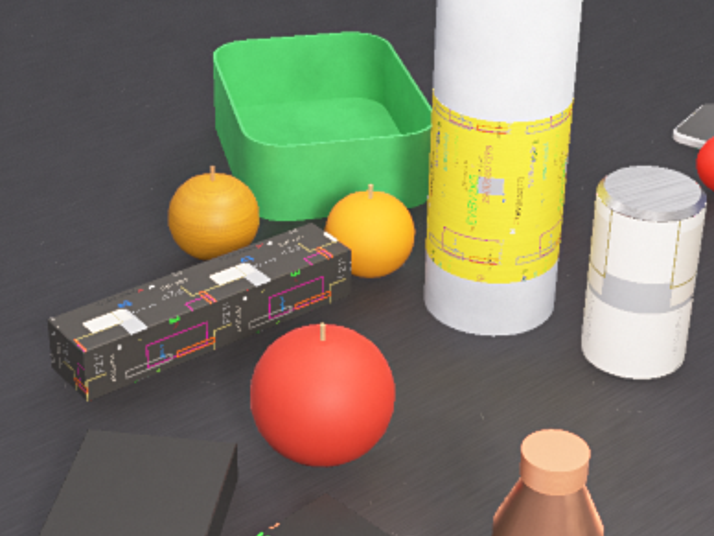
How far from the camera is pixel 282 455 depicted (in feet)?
2.948

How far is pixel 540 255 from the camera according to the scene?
101.1cm

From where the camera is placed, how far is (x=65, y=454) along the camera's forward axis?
921mm

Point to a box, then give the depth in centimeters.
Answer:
[197, 310], 98.8 centimeters

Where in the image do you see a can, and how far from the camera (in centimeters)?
(643, 271), 94.4 centimeters

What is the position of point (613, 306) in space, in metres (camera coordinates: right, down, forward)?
(0.157, 0.024, 0.965)

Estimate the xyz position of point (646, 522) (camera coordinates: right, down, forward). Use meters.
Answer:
(0.161, 0.141, 0.876)

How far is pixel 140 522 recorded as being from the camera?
83.1cm

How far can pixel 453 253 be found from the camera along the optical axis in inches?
39.81

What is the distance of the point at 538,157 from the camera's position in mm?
969

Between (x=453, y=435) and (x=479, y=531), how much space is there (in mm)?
86

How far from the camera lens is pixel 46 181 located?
1.202 m

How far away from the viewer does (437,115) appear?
98.1 cm
